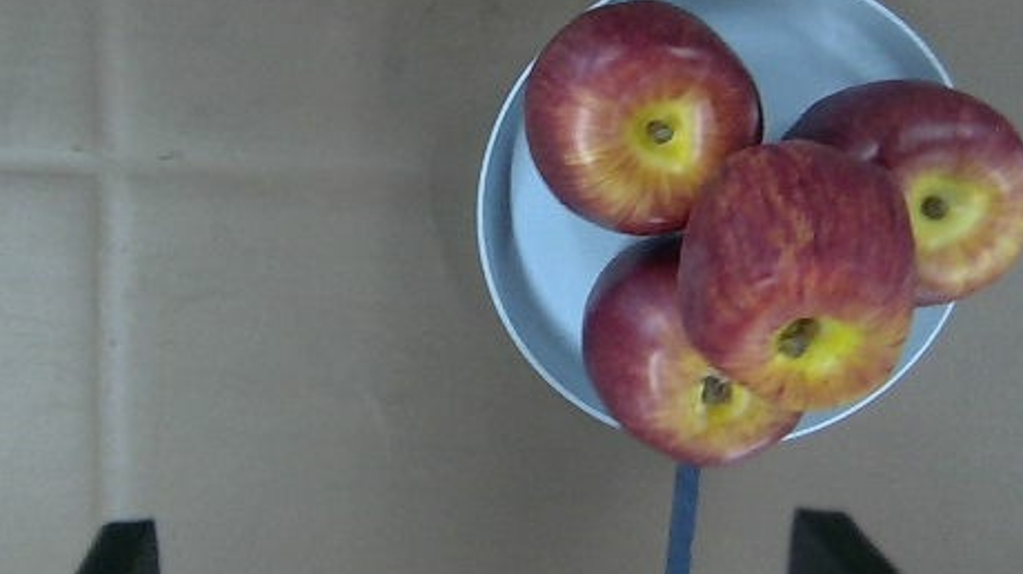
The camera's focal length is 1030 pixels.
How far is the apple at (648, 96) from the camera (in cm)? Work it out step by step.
True size ≈ 7.1 cm
Edge pixels: (559, 196), (710, 27)
Size in the image = √((710 − 559)² + (196 − 27)²) = 227 px
Depth = focal length × true size / size in the image = 1030 × 7.1 / 227 = 32.2 cm
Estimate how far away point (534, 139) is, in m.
0.341
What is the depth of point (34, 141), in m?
0.399
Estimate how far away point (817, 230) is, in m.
0.269
